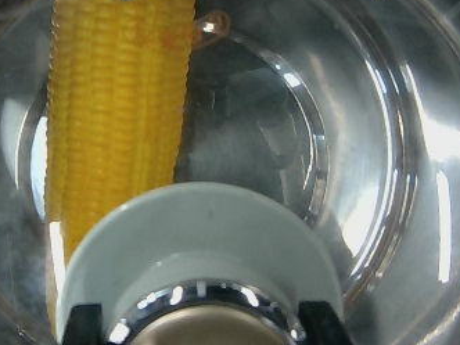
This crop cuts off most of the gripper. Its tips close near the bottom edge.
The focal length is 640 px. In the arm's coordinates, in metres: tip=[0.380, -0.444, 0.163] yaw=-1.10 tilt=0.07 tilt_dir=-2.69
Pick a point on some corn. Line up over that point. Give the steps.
Corn: pixel (118, 51)
Where the gripper would land: (200, 337)
Offset right in the picture ≈ -0.022 m
Offset up in the picture ≈ 0.066 m
Picture right, in the arm's axes = (cos(yaw), sin(yaw)) = (cos(-1.10), sin(-1.10)) = (0.454, -0.891)
Picture up, in the arm's axes = (-sin(yaw), cos(yaw)) = (0.891, 0.454)
Move = offset right × picture right + offset up × picture up = -0.022 × (0.454, -0.891) + 0.066 × (0.891, 0.454) = (0.049, 0.050) m
Goal = tip + move = (0.380, -0.444) + (0.049, 0.050) = (0.429, -0.394) m
Length of the move = √(0.049² + 0.050²) = 0.070 m
Lined up before moving (within 0.02 m)? 0.070 ≥ 0.02, so no
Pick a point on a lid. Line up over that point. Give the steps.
Lid: pixel (257, 14)
Where the gripper would land: (200, 337)
Offset right in the picture ≈ 0.032 m
Offset up in the picture ≈ 0.077 m
Picture right, in the arm's axes = (cos(yaw), sin(yaw)) = (cos(-1.10), sin(-1.10)) = (0.454, -0.891)
Picture up, in the arm's axes = (-sin(yaw), cos(yaw)) = (0.891, 0.454)
Move = offset right × picture right + offset up × picture up = 0.032 × (0.454, -0.891) + 0.077 × (0.891, 0.454) = (0.083, 0.006) m
Goal = tip + move = (0.380, -0.444) + (0.083, 0.006) = (0.463, -0.438) m
Length of the move = √(0.083² + 0.006²) = 0.083 m
Lined up before moving (within 0.02 m)? 0.083 ≥ 0.02, so no
